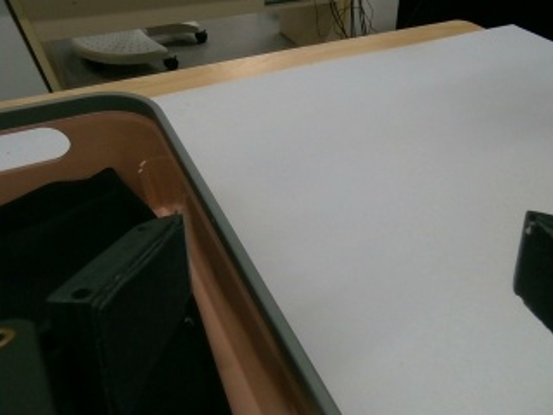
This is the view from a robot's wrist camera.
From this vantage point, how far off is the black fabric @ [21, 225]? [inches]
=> approximately 9.2 inches
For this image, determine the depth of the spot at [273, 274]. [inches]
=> approximately 9.9 inches
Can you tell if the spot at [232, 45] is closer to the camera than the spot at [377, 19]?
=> no
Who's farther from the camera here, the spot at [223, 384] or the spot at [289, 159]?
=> the spot at [289, 159]
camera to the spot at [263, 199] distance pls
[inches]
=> approximately 11.9 inches
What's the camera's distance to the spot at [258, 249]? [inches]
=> approximately 10.5 inches
